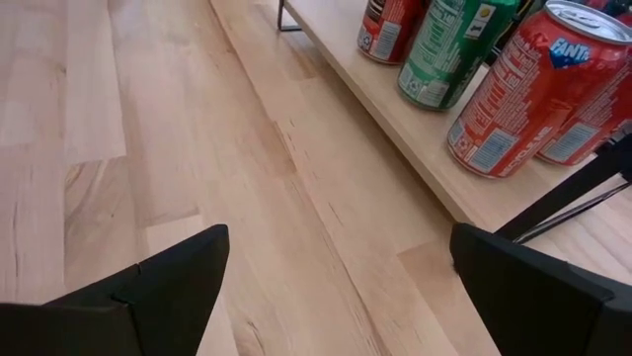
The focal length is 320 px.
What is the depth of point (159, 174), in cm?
27.1
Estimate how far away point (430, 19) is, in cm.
26.8
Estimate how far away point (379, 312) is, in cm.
22.9
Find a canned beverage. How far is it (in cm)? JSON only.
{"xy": [560, 60], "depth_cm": 19.0}
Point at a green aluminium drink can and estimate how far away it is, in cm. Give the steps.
Location: (464, 25)
Opposite edges: (422, 22), (482, 61)
Size in the image = sqrt((482 - 422)^2 + (61 - 22)^2) = 72 px
Physical size: about 6.1 cm
Distance from the camera = focal length * physical size / size in the image = 320 * 6.1 / 72 = 27.1 cm
